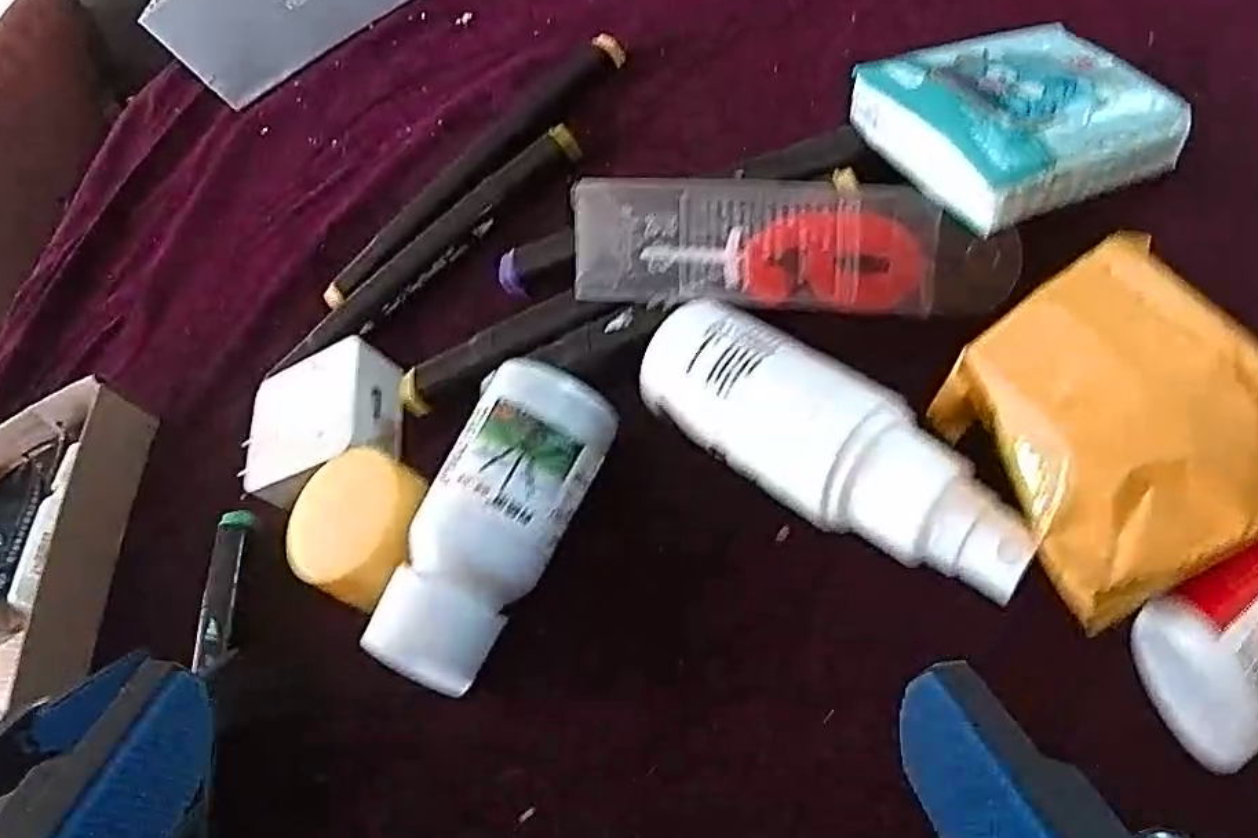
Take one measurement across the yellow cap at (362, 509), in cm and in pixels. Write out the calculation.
True span ≈ 3.9 cm
Edge pixels: (317, 587), (392, 459)
Span in the image = √((392 - 317)² + (587 - 459)²) = 148 px
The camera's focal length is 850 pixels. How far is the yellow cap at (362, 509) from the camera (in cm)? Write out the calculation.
Distance = focal length × true span / span in the image = 850 × 3.9 / 148 = 22.4 cm
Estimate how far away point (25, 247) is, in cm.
138.4
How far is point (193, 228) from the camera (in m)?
0.454
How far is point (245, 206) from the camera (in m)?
0.431
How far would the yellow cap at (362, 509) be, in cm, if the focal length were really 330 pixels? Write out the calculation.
Distance = focal length × true span / span in the image = 330 × 3.9 / 148 = 8.7 cm
